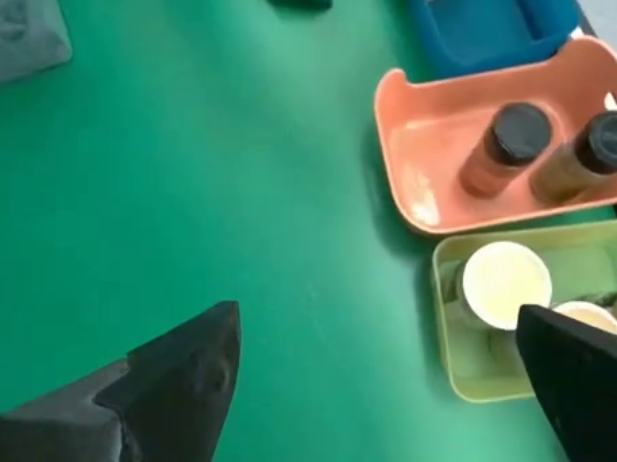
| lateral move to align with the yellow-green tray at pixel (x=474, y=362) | Right by 4.1 inches. |
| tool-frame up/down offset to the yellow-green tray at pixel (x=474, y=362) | Down by 7.1 inches. |
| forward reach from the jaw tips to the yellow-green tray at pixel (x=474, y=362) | 9.1 inches. |
